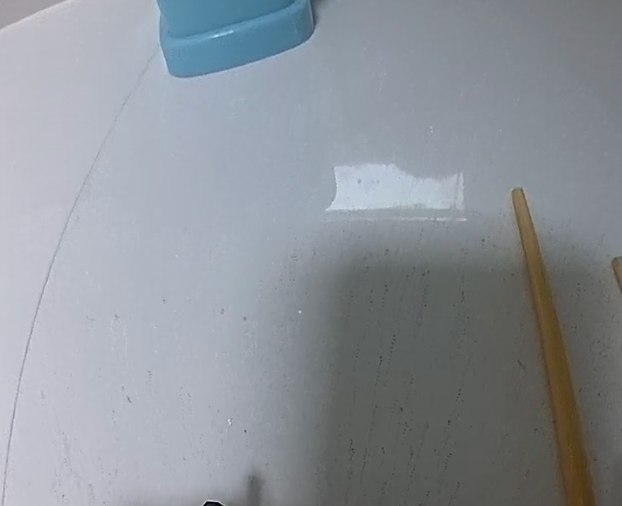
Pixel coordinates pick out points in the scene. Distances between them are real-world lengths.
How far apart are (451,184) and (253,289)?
7.8cm

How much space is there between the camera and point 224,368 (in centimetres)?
14.6

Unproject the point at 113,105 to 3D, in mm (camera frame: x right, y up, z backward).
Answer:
(-105, 80, -238)

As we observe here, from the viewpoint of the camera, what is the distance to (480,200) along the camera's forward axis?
167mm

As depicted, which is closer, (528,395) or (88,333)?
(528,395)

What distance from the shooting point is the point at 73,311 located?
0.557 ft

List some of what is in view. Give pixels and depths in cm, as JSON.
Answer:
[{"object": "white counter", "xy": [34, 325], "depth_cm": 17.1}]

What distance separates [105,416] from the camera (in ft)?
0.475

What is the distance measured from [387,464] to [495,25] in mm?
226

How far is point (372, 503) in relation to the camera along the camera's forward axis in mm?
117

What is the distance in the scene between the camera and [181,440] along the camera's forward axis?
136 mm

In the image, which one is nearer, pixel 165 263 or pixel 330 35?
pixel 165 263

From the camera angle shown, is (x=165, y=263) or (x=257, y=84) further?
(x=257, y=84)

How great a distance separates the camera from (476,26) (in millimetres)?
235

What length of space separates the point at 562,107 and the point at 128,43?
246mm

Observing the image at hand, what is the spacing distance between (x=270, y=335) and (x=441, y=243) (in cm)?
6.2

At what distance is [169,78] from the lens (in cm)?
24.2

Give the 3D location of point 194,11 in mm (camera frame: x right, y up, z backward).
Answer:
(-64, 121, -225)
